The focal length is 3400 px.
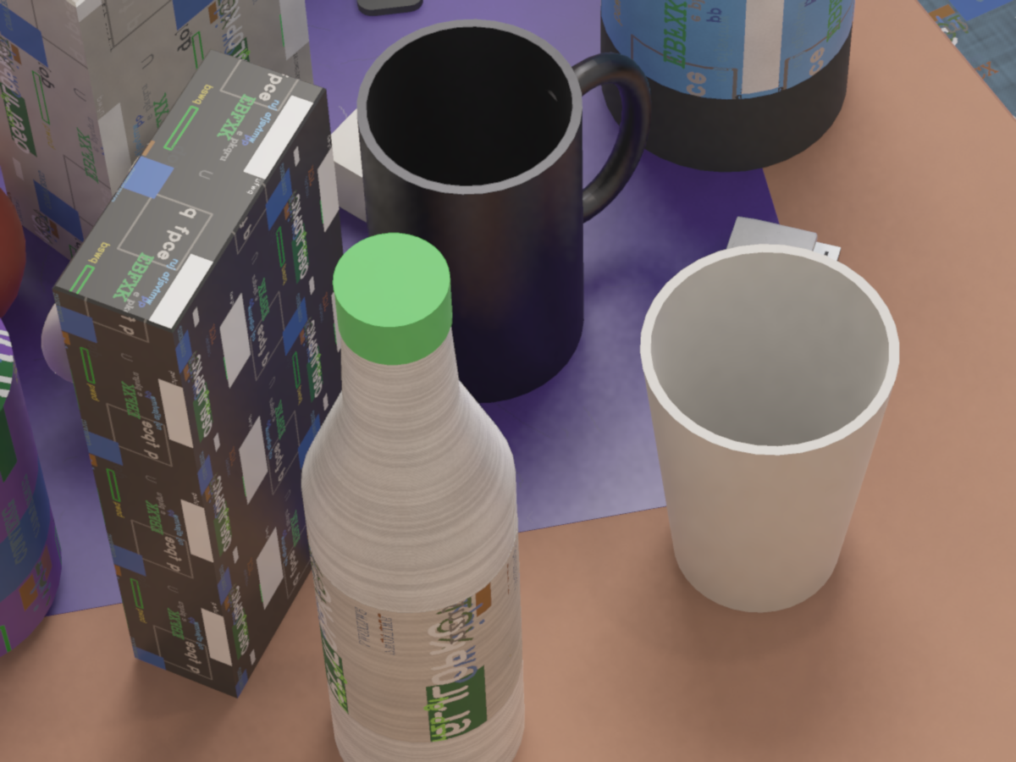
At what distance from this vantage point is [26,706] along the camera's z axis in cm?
106.9

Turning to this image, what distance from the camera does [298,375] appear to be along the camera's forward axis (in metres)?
1.01

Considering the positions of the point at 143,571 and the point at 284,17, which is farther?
the point at 284,17

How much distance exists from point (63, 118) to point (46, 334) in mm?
70

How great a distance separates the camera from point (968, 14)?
2015 mm

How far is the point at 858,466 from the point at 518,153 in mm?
177

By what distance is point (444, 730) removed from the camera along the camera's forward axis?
1008 millimetres

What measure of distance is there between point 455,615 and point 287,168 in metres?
0.13

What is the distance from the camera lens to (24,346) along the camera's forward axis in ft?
3.77

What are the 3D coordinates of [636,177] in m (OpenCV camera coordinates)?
(0.045, -0.071, 1.184)

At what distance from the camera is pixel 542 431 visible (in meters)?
1.12

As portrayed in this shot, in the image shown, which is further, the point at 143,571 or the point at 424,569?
the point at 143,571

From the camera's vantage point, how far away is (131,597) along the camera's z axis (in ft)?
3.42

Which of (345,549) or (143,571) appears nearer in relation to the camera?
(345,549)

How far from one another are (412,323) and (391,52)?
0.23m

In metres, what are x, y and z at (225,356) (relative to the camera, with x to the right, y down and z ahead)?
(-0.079, -0.007, 0.951)

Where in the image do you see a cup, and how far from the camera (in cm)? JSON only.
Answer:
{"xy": [765, 385], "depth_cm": 107.5}

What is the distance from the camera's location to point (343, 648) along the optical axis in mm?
984

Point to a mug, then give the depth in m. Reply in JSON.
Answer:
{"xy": [511, 229], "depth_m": 1.056}
